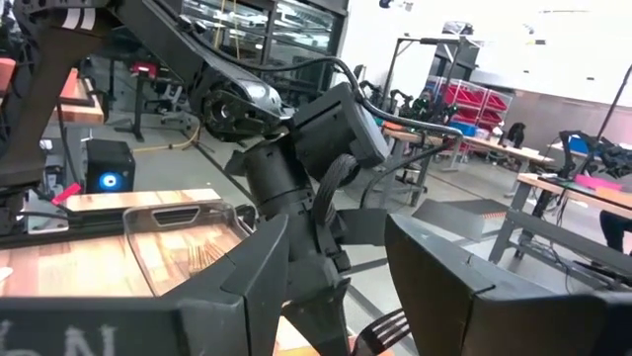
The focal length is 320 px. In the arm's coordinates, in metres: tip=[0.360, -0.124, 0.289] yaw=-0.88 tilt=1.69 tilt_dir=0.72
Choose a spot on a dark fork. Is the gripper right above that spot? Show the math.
Dark fork: pixel (387, 330)
Going straight down, the gripper lands: below the picture
Offset right in the picture ≈ 0.079 m
Offset up in the picture ≈ 0.130 m
Picture right, in the arm's axes = (cos(yaw), sin(yaw)) = (cos(-0.88), sin(-0.88)) = (0.637, -0.771)
Picture up, in the arm's axes = (-sin(yaw), cos(yaw)) = (0.771, 0.637)
Move = offset right × picture right + offset up × picture up = 0.079 × (0.637, -0.771) + 0.130 × (0.771, 0.637) = (0.151, 0.022) m
Target = tip + move = (0.360, -0.124) + (0.151, 0.022) = (0.511, -0.102) m
Distance to move = √(0.151² + 0.022²) = 0.153 m
Lined up (within 0.02 m)? 0.153 ≥ 0.02, so no
